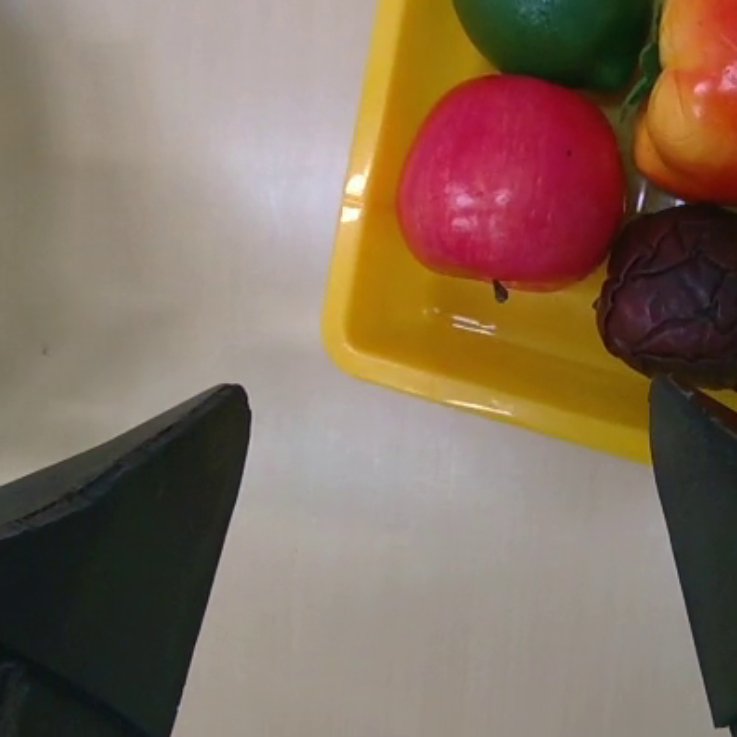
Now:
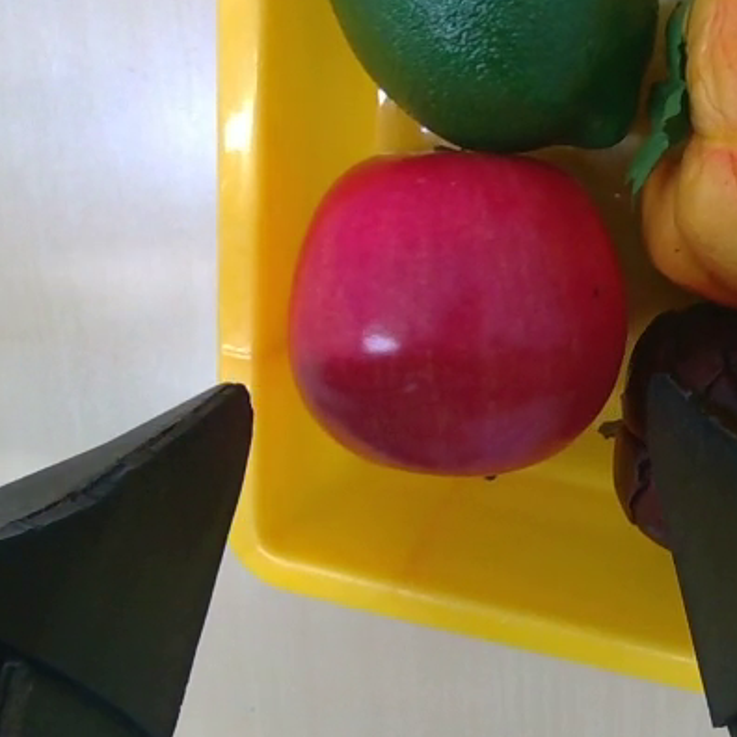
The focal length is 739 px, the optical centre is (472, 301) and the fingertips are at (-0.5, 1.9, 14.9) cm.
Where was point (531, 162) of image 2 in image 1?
[560, 86]
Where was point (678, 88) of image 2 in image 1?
[654, 45]
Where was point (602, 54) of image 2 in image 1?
[610, 21]
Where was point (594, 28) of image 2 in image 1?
[607, 4]
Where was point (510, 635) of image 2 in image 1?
[510, 410]
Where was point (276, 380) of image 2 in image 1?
[378, 228]
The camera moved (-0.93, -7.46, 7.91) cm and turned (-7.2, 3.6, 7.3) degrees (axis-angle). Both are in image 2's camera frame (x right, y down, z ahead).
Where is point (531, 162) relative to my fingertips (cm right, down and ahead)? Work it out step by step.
Match in image 1: (560, 86)
Lens distortion: small
Corrected for the turn = (560, 86) rotated by (7.2, -3.6, -7.3) degrees = (481, -25)
Parallax in y = -25 - 162 = -187 px
Pixels from centre = -25 - 301 = -326 px
Depth = (focal length · move down - pixels from centre · move ahead) / parallax = (739 · (-7.46) - (-326) · 7.91) / (-187) = (-5512.94 - (-2578.66)) / (-187) = -2934.28 / (-187) = 15.7 cm
Right of the camera = (x - centre x) · depth / focal length = (531 - 472) · 15.7 / 739 = 1.3 cm
Down from the camera = (y - centre y) · depth / focal length = (162 - 301) · 15.7 / 739 = -3.0 cm
Offset = (right, down, depth) - fingertips = (1.3, -3.0, 15.7) - (-0.5, 1.9, 14.9) = (1.8, -4.9, 0.8) cm
Between the fingers? no
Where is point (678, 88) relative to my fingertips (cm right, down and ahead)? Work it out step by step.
Match in image 1: (654, 45)
Lens distortion: small
Corrected for the turn = (654, 45) rotated by (7.2, -3.6, -7.3) degrees = (573, -80)
Parallax in y = -80 - 88 = -168 px
Pixels from centre = -80 - 301 = -381 px
Depth = (focal length · move down - pixels from centre · move ahead) / parallax = (739 · (-7.46) - (-381) · 7.91) / (-168) = (-5512.94 - (-3013.71)) / (-168) = -2499.23 / (-168) = 14.9 cm
Right of the camera = (x - centre x) · depth / focal length = (678 - 472) · 14.9 / 739 = 4.2 cm
Down from the camera = (y - centre y) · depth / focal length = (88 - 301) · 14.9 / 739 = -4.3 cm
Offset = (right, down, depth) - fingertips = (4.2, -4.3, 14.9) - (-0.5, 1.9, 14.9) = (4.7, -6.2, 0.0) cm
Between the fingers? no
